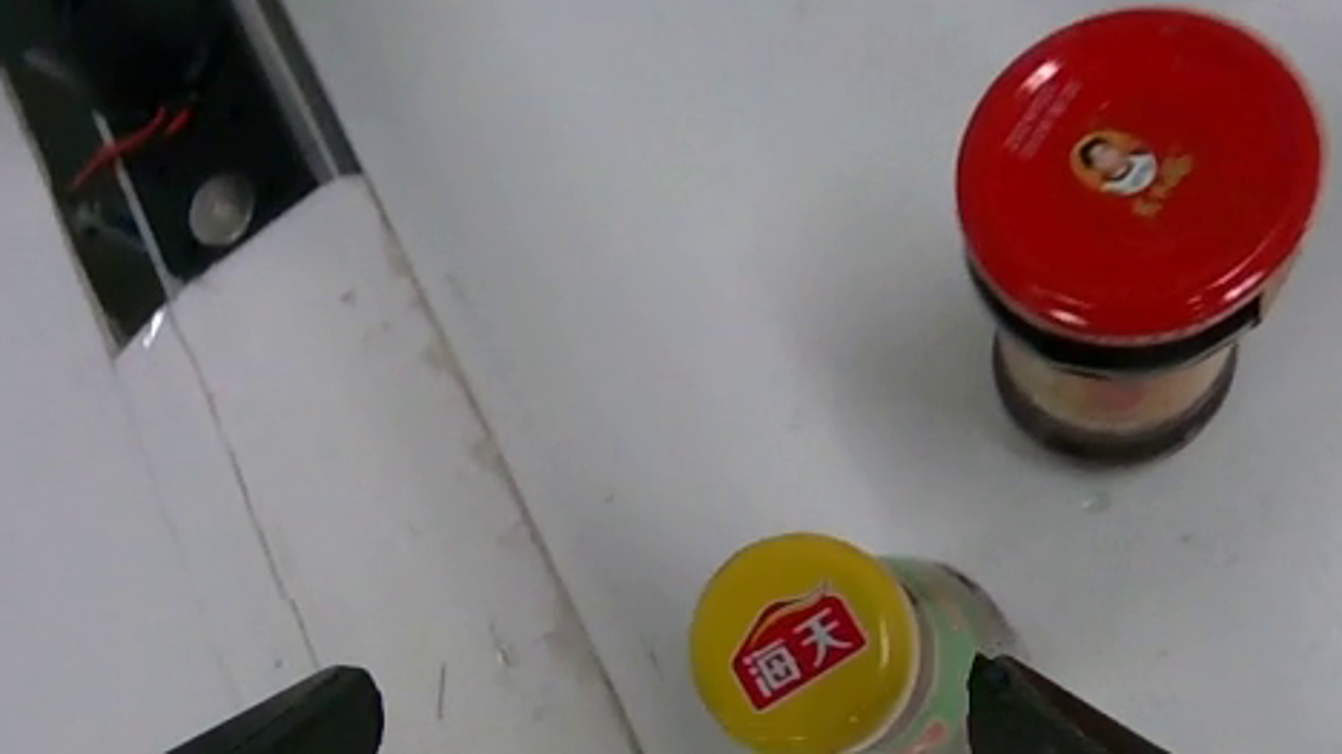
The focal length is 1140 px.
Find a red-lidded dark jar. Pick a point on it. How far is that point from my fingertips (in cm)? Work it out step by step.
Where the fingertips would meet: pixel (671, 685), depth ≈ 14.9 cm
Red-lidded dark jar: pixel (1142, 159), depth ≈ 20.9 cm
Ahead = object depth - fingertip depth = 20.9 - 14.9 = 6.0 cm
Right of the fingertips ≈ 8.5 cm
Down from the fingertips ≈ -9.0 cm
Straight-line distance = sqrt(ahead^2 + right^2 + down^2) = sqrt(6.0^2 + 8.5^2 + (-9.0)^2) = 13.8 cm
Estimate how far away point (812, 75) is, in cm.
38.0
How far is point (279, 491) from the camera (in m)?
0.420
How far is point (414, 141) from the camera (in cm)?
42.6
